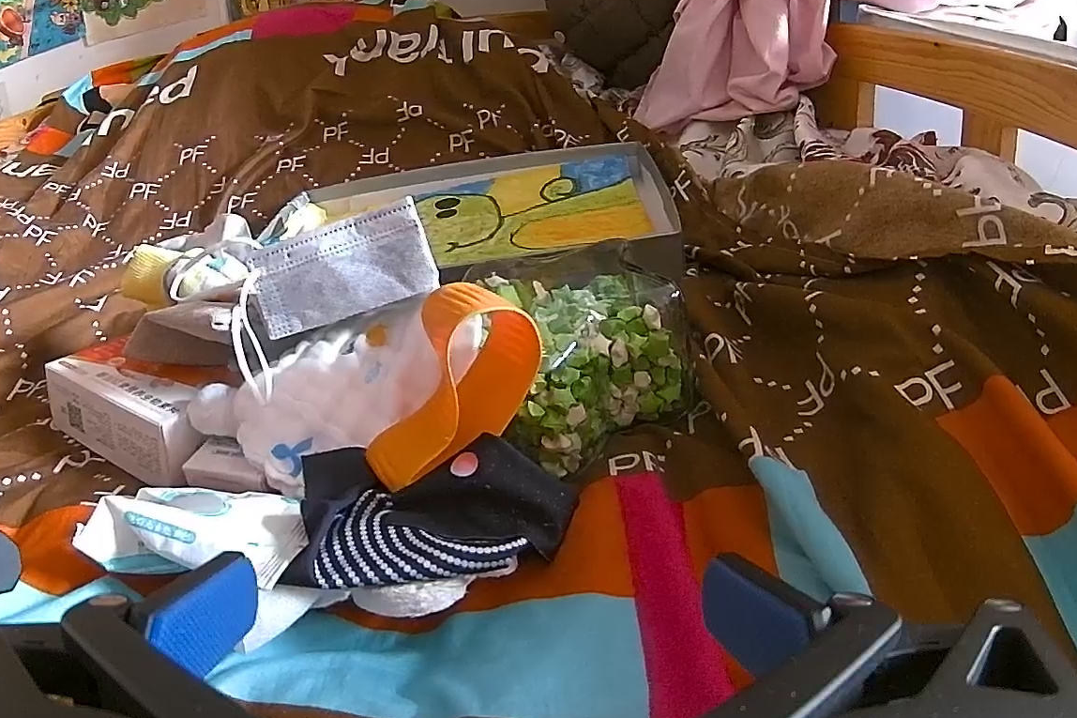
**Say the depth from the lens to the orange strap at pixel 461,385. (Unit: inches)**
Approximately 11.7 in.

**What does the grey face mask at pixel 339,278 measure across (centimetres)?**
Approximately 4.5 cm.

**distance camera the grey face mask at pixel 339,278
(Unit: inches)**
Approximately 12.9 in.

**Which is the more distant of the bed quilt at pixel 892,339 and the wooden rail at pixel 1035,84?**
The wooden rail.

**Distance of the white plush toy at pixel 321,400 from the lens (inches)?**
Approximately 12.8 in.

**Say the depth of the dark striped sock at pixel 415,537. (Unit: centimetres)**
Approximately 25.6 cm.

